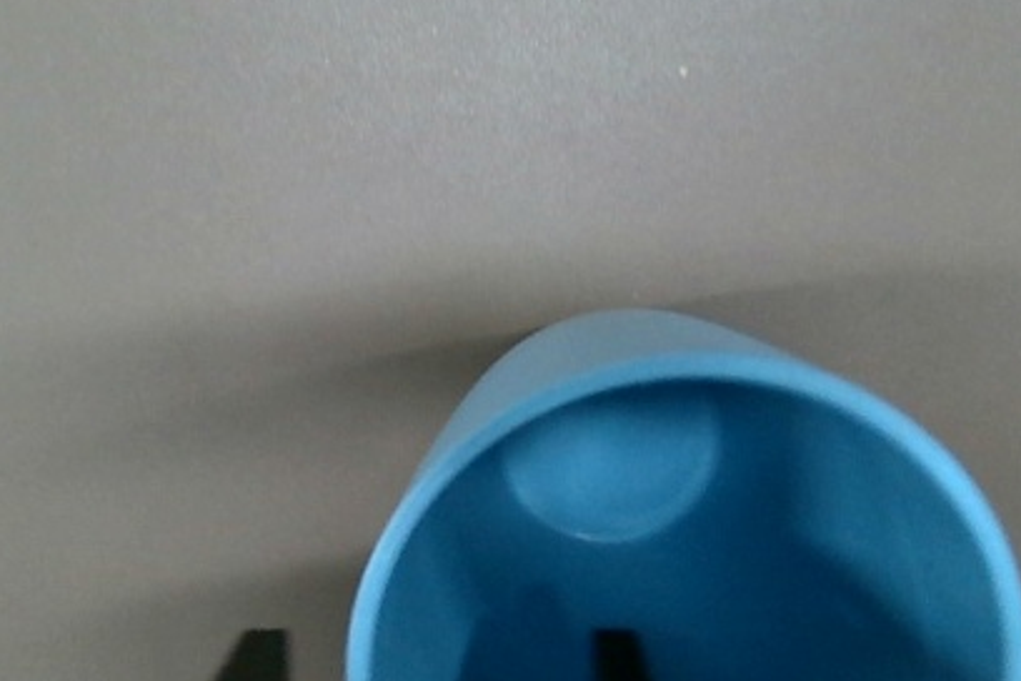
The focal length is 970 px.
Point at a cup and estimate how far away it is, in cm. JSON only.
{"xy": [691, 527], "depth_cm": 19.9}
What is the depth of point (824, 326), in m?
0.202
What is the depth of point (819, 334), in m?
0.202
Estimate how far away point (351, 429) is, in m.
0.207
